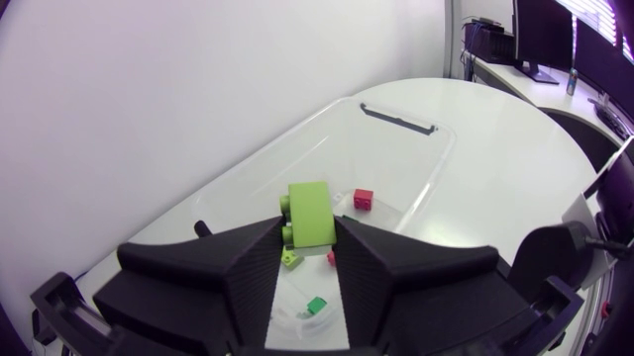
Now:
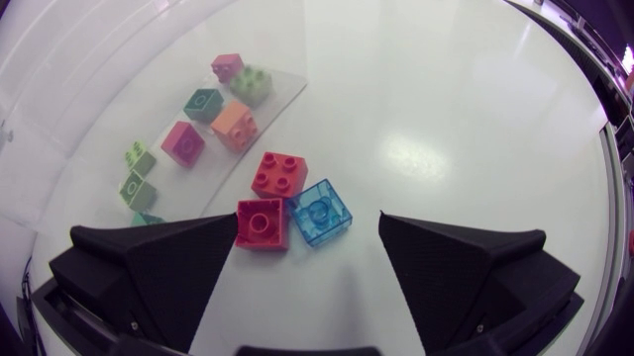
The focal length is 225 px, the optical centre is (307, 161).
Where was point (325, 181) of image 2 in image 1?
hidden
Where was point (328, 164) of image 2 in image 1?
hidden
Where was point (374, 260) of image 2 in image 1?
hidden
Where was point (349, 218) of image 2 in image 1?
hidden
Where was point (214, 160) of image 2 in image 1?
hidden
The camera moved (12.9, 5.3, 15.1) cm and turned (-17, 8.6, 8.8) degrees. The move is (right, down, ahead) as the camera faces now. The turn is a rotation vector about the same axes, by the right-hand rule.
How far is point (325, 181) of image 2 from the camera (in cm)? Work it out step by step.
Match in image 1: hidden, so can't triangulate
Depth by eye: about 14.4 cm
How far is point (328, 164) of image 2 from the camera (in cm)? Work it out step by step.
Match in image 1: hidden, so can't triangulate
Depth by eye: about 17.6 cm
